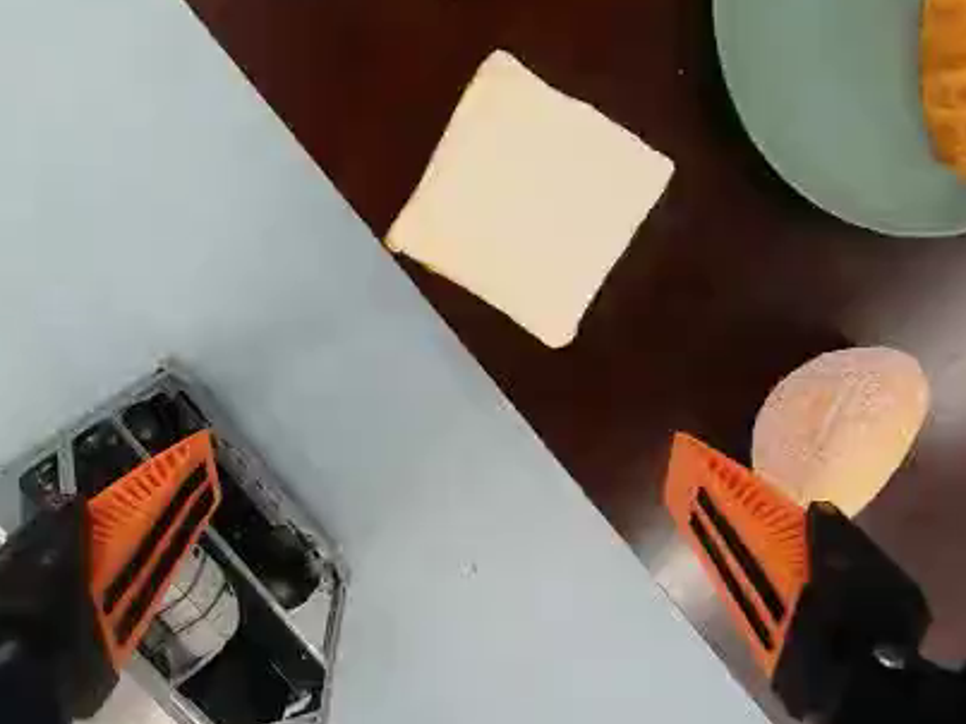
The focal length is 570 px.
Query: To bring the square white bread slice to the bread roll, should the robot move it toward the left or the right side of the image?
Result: right
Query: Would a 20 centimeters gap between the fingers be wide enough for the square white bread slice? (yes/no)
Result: Yes
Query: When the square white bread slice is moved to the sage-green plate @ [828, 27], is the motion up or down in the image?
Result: up
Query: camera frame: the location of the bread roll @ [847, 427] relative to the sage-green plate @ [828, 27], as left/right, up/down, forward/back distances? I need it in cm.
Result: right 0.7 / down 20.7 / back 0.3
